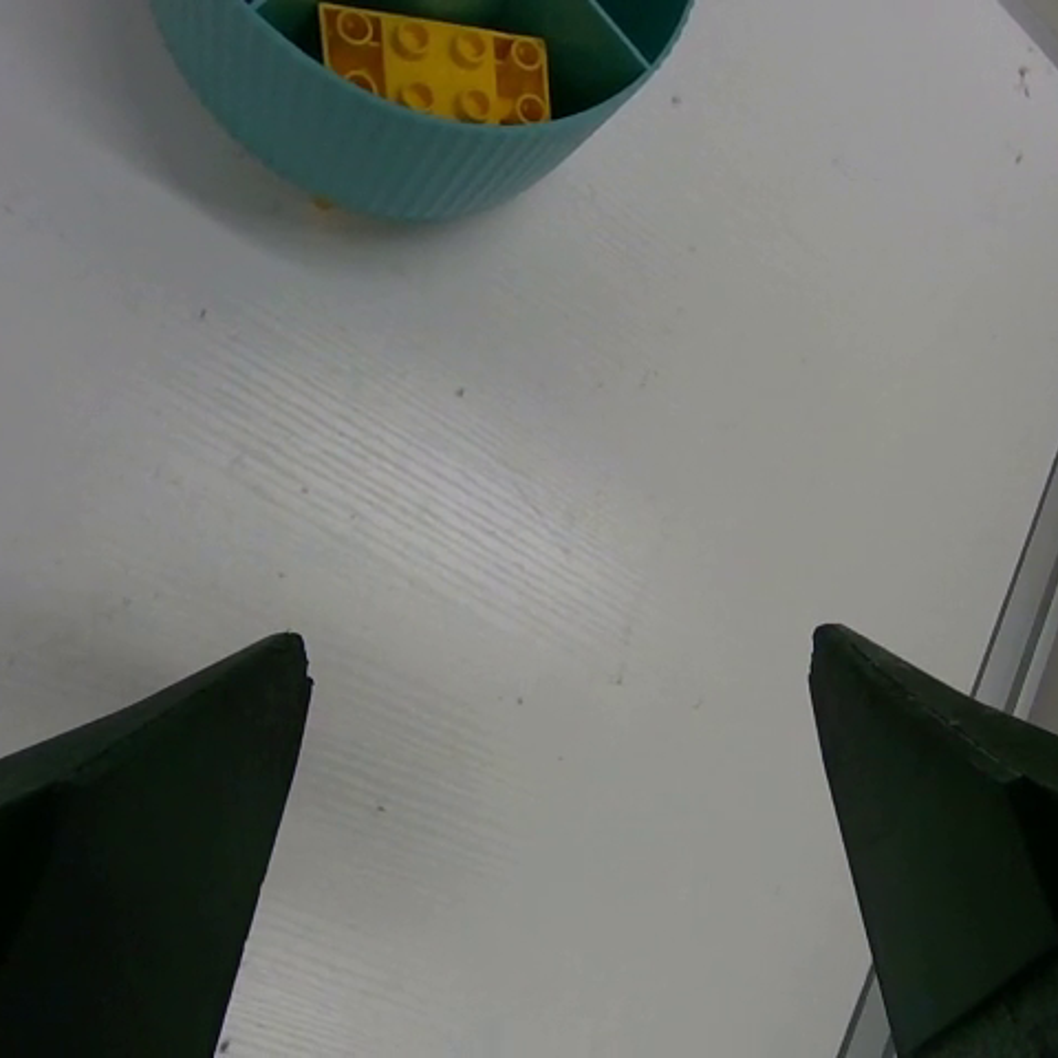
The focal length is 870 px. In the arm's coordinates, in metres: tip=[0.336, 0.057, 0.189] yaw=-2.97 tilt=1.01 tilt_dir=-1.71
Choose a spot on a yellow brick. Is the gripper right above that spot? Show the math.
Yellow brick: pixel (430, 60)
Spot straight below the gripper: (366, 623)
Offset right in the picture: about 0.000 m
Offset up in the picture: about 0.153 m
Picture right, in the arm's axes = (cos(yaw), sin(yaw)) = (cos(-2.97), sin(-2.97)) = (-0.985, -0.171)
Picture up, in the arm's axes = (-sin(yaw), cos(yaw)) = (0.171, -0.985)
Move = offset right * picture right + offset up * picture up = 0.000 * (-0.985, -0.171) + 0.153 * (0.171, -0.985) = (0.026, -0.151) m
Target = tip + move = (0.336, 0.057) + (0.026, -0.151) = (0.362, -0.094) m
Distance to move = sqrt(0.026^2 + (-0.151)^2) = 0.153 m
Lined up (within 0.02 m)? 0.153 >= 0.02, so no
